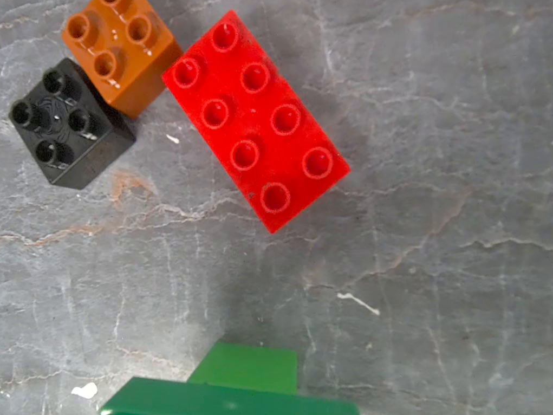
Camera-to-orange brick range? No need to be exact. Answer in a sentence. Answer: The distance between the lens and the orange brick is 13 cm.
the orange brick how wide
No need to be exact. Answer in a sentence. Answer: To grasp the orange brick, the gripper must open about 3 cm.
